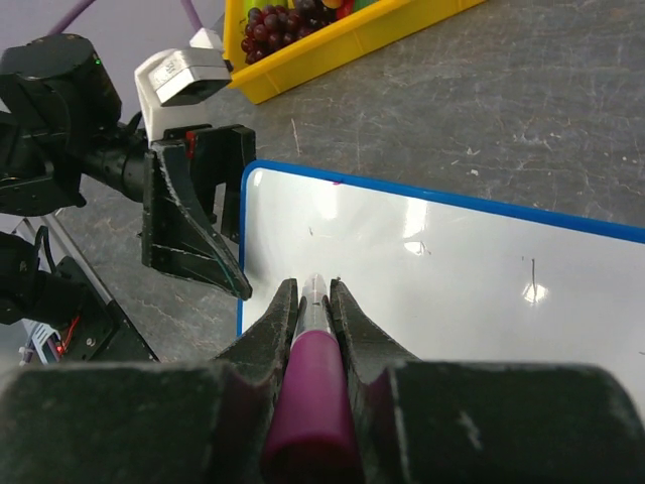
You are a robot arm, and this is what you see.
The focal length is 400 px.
Q: Depth of the spot at column 550, row 323 from the viewer? Measure in millimeters. Number only.
A: 193
Q: Is the distance from the camera to the spot at column 552, row 125 greater than the distance to the spot at column 165, row 102?
A: yes
Q: I wonder if the spot at column 237, row 206 is further away from the camera than the spot at column 311, row 323.
A: yes
Q: The spot at column 345, row 88 is it farther from camera than the spot at column 618, row 161?
A: yes
Q: Using depth, how far is the spot at column 552, row 125 from the spot at column 550, row 323? Measure in millimeters. Number only.
A: 249
Q: How far is it from the spot at column 345, row 88 over to the spot at column 237, row 206? Measure in millimeters. Number only.
A: 258
